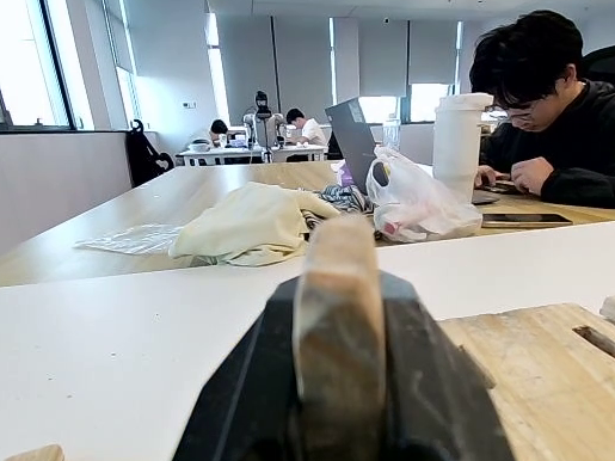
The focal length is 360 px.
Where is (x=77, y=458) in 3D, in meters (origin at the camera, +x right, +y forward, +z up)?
(-0.094, 0.151, -0.093)

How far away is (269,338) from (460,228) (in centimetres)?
38.4

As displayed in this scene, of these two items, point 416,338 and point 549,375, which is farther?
point 549,375

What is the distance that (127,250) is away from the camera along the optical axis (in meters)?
0.407

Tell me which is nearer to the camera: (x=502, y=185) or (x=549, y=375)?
(x=549, y=375)

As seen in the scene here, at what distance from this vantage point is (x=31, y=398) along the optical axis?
0.186m

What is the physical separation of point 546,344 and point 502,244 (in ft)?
0.813

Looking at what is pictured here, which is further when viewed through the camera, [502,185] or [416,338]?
[502,185]

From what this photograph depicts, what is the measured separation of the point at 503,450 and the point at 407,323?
24 millimetres

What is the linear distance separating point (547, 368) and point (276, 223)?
0.941ft

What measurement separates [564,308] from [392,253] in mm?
194

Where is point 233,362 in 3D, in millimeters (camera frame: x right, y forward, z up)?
(-13, 66, -24)

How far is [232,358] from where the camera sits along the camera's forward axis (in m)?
0.067

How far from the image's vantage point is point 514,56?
0.728 m

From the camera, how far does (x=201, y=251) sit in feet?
1.152

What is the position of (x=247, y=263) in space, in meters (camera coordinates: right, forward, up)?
(-0.054, 0.330, -0.030)

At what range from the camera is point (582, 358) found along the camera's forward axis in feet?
0.384

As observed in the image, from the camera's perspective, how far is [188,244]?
1.172 ft

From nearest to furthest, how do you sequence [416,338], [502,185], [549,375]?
[416,338] < [549,375] < [502,185]

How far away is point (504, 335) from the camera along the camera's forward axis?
12.9 centimetres

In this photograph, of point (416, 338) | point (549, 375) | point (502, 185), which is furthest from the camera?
point (502, 185)

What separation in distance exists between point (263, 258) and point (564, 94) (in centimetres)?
79.2

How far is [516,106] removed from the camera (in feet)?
2.512
